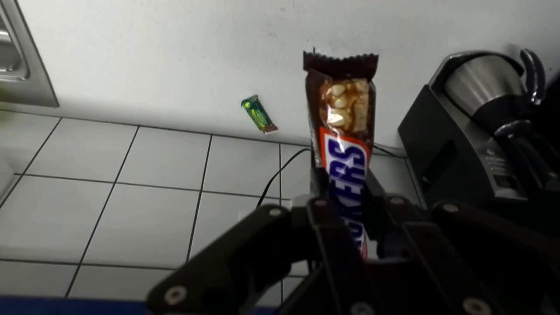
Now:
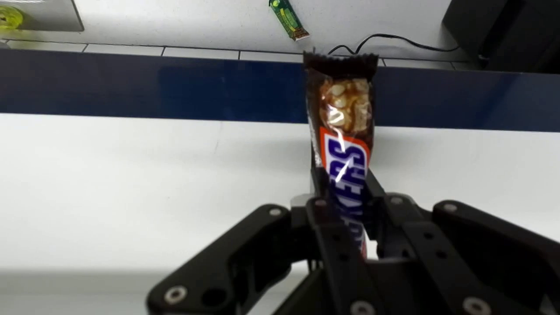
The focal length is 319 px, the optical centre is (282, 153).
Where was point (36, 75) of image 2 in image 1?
out of view
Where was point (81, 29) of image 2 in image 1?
[56, 105]
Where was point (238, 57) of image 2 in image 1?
[210, 139]
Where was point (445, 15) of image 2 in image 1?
[400, 125]
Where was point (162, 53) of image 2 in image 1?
[137, 131]
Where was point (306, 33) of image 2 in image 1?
[275, 128]
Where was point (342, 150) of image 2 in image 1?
moved
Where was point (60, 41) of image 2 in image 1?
[33, 112]
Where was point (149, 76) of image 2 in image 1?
out of view
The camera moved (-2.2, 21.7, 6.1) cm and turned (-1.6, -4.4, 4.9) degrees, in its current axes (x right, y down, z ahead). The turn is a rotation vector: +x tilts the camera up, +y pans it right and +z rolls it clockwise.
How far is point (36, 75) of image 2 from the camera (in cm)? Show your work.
In image 1: out of view, so can't triangulate
Estimated depth ≈ 22.3 cm
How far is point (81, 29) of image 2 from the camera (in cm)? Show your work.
In image 1: (56, 105)
Lens distortion: small
With the camera's turn undone = (56, 105) rotated by (1.6, 4.4, -4.9) degrees = (87, 116)
Shift in y = 116 - 29 = 87 px
Pixels from centre = 116 - 153 = -37 px
Depth = (focal length · move down - pixels from centre · move ahead) / shift = (319 · 21.7 - (-37) · 6.1) / 87 = (6922.3 - (-225.7)) / 87 = 7148 / 87 = 82.2 cm
